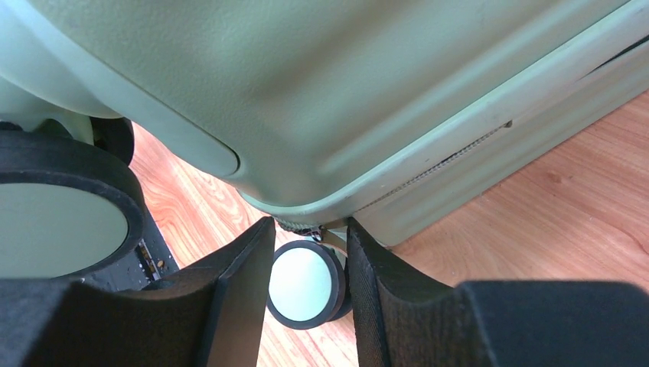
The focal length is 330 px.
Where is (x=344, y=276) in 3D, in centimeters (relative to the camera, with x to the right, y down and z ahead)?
(1.5, 6.0, 20.9)

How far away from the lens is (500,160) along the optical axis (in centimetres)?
18.1

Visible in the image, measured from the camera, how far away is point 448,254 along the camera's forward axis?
0.220 m

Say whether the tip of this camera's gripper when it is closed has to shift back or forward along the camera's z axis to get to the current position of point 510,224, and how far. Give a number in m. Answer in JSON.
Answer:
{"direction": "forward", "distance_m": 0.060}

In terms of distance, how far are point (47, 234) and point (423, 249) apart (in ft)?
0.668

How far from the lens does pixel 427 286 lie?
7.3 cm

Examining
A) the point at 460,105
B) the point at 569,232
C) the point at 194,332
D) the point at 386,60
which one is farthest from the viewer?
the point at 569,232

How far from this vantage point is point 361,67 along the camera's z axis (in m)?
0.085

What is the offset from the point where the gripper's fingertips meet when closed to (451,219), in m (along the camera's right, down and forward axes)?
(0.095, 0.006, 0.078)

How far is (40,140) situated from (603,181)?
269mm

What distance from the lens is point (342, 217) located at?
135 millimetres

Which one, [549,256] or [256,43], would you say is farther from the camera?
[549,256]

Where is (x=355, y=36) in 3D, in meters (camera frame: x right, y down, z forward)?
(0.008, -0.035, 0.079)

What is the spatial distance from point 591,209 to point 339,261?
0.153 metres

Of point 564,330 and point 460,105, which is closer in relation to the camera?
point 564,330

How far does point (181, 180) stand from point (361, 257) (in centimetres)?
33.0

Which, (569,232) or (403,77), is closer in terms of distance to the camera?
(403,77)

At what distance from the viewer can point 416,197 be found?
0.547 feet

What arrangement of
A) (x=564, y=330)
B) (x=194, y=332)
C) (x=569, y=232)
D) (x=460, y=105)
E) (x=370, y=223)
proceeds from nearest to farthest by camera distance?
(x=564, y=330) → (x=194, y=332) → (x=460, y=105) → (x=370, y=223) → (x=569, y=232)

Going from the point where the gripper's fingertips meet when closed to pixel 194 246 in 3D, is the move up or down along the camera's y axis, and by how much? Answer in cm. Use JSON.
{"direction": "down", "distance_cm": 4.6}

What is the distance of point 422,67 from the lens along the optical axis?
0.093 meters

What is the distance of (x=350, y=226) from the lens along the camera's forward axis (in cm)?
12.8

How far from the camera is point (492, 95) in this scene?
0.369ft

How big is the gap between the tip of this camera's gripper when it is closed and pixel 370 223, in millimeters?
34

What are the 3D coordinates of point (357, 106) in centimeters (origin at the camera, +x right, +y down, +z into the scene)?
(1.0, -2.1, 9.3)

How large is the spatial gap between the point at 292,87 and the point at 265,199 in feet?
0.147
